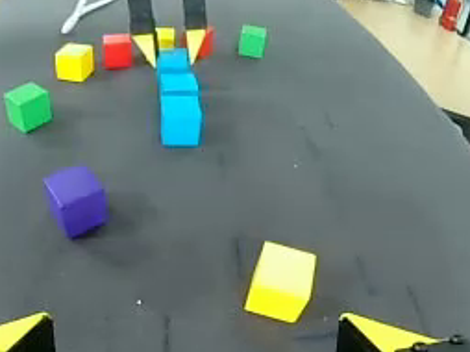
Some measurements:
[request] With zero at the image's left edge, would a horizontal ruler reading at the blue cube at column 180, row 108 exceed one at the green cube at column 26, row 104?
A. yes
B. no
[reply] A. yes
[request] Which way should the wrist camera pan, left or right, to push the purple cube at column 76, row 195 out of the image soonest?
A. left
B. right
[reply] B. right
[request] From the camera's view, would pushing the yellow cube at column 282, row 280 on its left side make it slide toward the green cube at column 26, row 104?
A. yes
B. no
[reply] B. no
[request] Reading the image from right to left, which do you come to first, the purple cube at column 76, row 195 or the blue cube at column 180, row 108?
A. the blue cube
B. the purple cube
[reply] A. the blue cube
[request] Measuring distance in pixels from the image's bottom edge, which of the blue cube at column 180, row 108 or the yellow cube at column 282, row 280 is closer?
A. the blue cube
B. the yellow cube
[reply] B. the yellow cube
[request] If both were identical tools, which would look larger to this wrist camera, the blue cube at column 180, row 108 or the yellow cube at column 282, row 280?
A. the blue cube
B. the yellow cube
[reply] B. the yellow cube
